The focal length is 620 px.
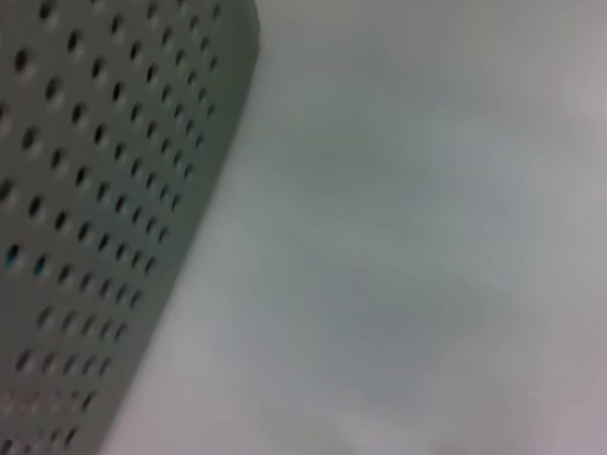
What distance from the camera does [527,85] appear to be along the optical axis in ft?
0.727

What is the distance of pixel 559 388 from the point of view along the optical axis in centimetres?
19.6

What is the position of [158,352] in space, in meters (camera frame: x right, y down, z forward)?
(-0.050, 0.043, 0.214)

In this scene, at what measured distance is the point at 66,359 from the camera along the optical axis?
151 millimetres

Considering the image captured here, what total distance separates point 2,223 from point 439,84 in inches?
6.36

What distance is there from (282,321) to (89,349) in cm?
7.0

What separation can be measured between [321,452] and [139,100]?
0.407ft

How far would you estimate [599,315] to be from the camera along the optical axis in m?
0.200

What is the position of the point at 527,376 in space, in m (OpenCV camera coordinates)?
(0.071, 0.047, 0.198)

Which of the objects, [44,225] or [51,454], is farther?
[51,454]

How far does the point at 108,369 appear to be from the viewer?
17.7 centimetres

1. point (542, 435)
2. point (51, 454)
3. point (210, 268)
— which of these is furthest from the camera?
point (210, 268)

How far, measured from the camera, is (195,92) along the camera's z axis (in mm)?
174

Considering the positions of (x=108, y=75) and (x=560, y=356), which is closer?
(x=108, y=75)

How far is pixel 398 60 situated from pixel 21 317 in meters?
0.159

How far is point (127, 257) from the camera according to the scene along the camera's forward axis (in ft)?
0.538

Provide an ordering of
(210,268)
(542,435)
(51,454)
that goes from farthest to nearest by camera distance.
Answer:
(210,268)
(542,435)
(51,454)

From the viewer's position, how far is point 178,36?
0.155m

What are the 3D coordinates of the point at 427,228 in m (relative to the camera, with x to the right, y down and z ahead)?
(0.043, 0.000, 0.213)

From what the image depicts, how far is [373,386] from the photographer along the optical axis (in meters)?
0.203

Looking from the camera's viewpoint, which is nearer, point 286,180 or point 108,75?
point 108,75

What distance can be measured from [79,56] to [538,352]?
0.160 m

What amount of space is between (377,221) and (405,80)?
54mm
